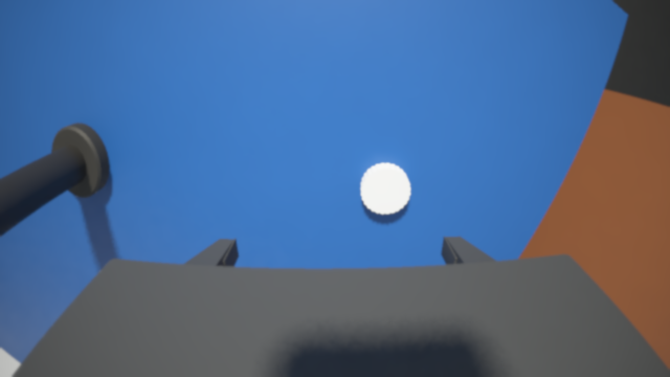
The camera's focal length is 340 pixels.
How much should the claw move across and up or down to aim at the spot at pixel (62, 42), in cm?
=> 32.2 to the left, 12.5 up
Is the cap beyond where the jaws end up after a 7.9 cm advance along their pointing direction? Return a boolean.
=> True
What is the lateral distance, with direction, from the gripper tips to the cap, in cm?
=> 4.4 to the right
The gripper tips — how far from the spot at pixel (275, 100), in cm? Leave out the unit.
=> 20.8
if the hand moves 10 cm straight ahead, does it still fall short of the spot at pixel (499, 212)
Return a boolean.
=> True
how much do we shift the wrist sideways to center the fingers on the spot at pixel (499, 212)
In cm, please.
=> 17.3 to the right
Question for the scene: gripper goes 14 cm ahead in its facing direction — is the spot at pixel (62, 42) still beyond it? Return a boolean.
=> True
